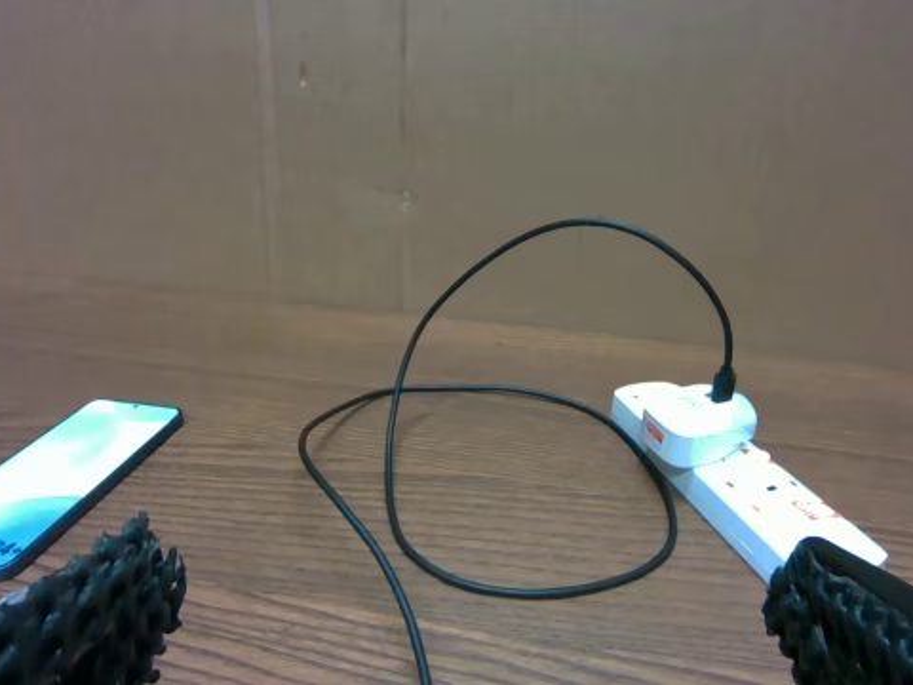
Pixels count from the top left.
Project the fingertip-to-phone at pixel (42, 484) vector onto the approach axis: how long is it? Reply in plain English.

About 22.7 cm along the axis.

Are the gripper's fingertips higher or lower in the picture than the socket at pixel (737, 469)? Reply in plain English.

The gripper's fingertips are lower in the picture.

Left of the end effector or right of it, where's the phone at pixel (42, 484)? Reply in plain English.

My answer: left.

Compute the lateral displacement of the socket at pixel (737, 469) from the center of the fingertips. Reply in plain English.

I'd say 15.2 cm right.

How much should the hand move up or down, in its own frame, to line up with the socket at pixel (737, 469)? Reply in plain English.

Shift 16.0 cm down.

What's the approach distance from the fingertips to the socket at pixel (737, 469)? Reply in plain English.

About 24.3 cm.

